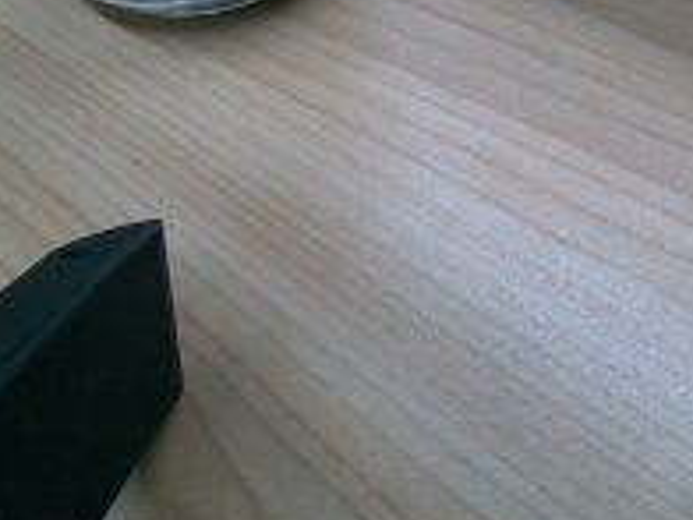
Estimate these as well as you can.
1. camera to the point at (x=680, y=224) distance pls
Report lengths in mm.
135 mm.
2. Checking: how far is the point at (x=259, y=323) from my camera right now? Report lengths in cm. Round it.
13 cm.
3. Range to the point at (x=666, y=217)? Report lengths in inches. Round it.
5 in.
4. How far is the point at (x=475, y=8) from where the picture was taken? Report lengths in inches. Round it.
7 in.
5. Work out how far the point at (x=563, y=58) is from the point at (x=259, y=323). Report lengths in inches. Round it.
3 in.
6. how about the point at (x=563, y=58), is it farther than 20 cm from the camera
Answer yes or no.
No.
